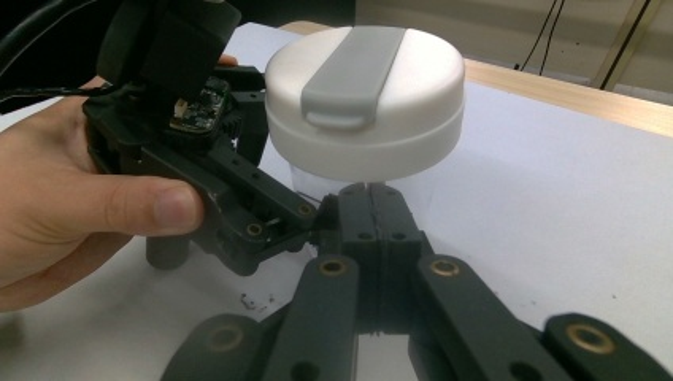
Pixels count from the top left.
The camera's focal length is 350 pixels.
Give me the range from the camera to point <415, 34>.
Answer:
5.9 inches
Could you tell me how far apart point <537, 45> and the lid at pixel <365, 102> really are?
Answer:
56.3 inches
